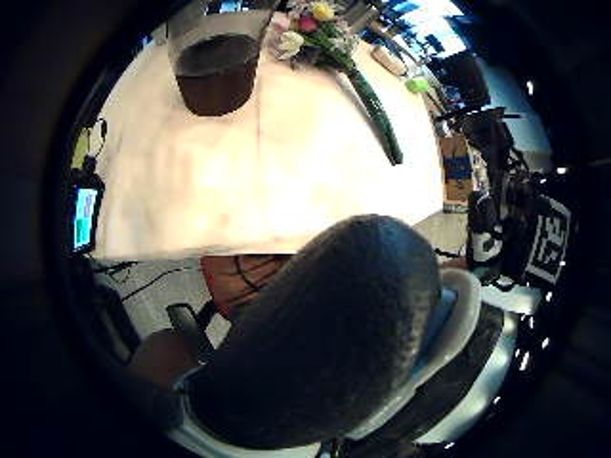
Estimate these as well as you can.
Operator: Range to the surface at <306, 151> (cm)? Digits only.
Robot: 23.5
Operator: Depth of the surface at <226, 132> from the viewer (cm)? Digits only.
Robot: 17.6
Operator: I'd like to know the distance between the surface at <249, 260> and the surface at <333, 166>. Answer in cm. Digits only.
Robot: 26.8
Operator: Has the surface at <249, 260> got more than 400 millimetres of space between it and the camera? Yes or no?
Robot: No.
